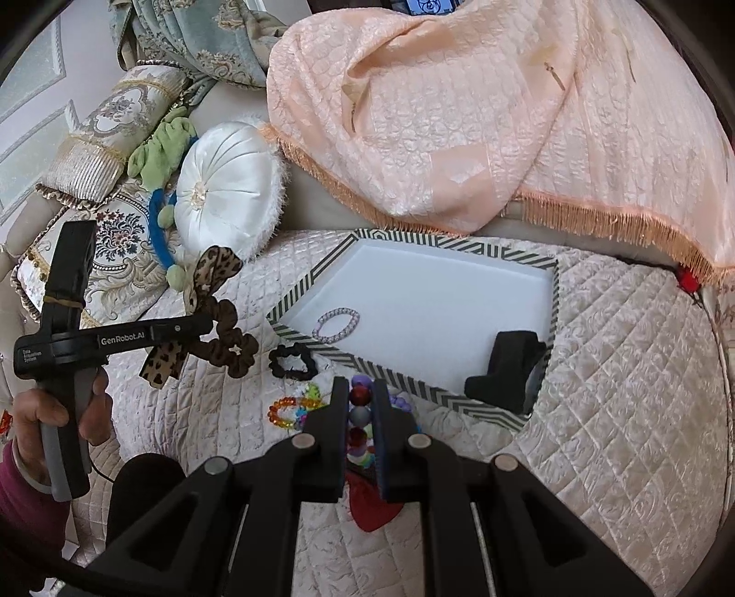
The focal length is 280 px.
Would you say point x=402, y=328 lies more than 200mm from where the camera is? yes
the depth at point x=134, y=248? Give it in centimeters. around 58.8cm
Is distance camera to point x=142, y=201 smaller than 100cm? yes
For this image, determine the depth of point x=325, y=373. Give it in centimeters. around 32.1cm
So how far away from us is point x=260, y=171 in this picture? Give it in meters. around 0.505m
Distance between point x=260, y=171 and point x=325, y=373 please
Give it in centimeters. around 43.7cm
